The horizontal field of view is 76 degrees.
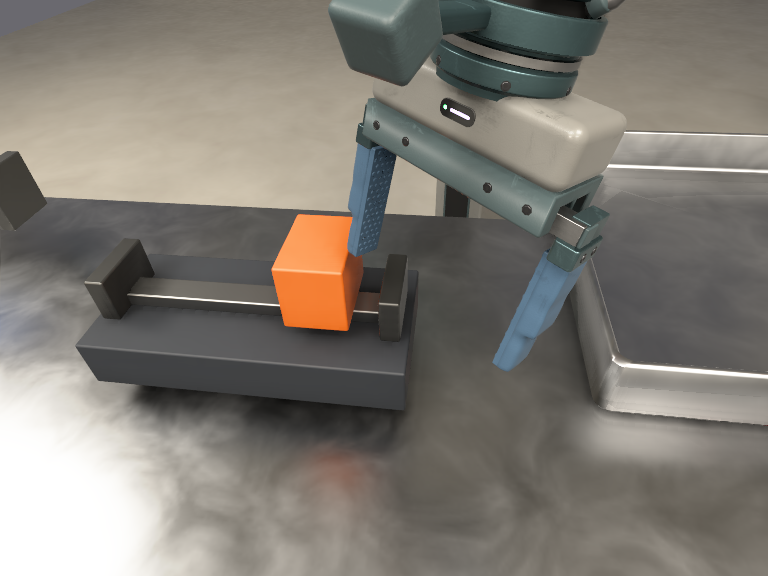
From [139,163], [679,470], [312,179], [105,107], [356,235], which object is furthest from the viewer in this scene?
[105,107]

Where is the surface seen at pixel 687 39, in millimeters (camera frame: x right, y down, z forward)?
(2351, -1925, 3779)

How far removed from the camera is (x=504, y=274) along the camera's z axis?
1.738 ft

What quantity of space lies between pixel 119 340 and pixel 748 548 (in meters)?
0.467

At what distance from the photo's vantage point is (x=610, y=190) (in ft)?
2.095

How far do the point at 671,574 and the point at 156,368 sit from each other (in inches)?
15.23

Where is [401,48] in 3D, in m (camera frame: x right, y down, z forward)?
(0.005, -0.067, 0.137)

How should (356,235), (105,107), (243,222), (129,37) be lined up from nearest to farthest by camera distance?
(356,235) < (243,222) < (105,107) < (129,37)

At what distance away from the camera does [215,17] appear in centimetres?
479.0

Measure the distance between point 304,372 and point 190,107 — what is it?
10.260ft

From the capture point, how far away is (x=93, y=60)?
383.1cm

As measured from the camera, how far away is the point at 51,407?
1.365 ft

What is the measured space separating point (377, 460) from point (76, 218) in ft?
1.742

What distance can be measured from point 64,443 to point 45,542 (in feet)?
0.260

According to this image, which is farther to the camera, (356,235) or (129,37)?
(129,37)

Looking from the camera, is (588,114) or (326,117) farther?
(326,117)

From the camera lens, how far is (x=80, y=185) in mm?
2318

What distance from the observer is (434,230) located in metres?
0.596

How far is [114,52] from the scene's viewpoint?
13.061 ft

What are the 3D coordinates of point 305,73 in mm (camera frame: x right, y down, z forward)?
(-554, -1514, 3444)

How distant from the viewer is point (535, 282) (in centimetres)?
22.8

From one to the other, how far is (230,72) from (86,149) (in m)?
1.302
